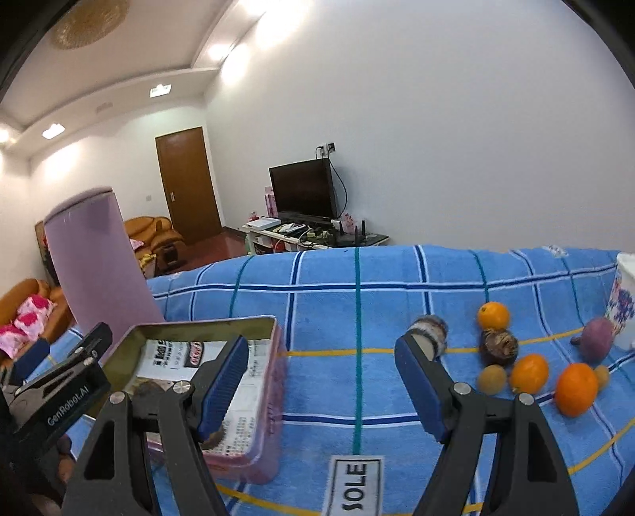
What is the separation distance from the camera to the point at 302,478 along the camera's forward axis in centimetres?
12.5

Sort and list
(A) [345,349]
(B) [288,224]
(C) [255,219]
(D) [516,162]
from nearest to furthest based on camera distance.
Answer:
(A) [345,349], (D) [516,162], (B) [288,224], (C) [255,219]

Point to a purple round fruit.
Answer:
(597, 339)

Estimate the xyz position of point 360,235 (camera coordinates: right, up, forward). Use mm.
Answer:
(246, 233, 1479)

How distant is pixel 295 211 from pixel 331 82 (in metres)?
1.118

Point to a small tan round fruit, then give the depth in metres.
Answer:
(492, 380), 0.149 metres

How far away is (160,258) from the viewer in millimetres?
2600

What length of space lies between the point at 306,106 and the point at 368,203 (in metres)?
0.975

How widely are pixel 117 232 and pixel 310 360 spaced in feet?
0.933

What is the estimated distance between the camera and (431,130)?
1034 millimetres

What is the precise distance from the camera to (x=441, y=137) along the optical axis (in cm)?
101.5

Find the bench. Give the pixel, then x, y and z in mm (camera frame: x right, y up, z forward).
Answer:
(357, 302), at (42, -32, 271)

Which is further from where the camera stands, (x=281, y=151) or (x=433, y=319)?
(x=281, y=151)

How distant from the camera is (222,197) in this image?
12.369ft

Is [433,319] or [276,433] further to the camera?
[433,319]

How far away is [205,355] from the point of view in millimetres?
246

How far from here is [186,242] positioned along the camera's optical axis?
12.479 ft

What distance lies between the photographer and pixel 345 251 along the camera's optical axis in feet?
1.026

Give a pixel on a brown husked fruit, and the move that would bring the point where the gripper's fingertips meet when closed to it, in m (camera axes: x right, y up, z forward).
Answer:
(498, 347), offset (0.162, -0.032, 0.043)

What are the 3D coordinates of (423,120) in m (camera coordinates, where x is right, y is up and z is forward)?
(0.555, 0.821, 1.041)

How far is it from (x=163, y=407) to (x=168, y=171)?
4449 millimetres
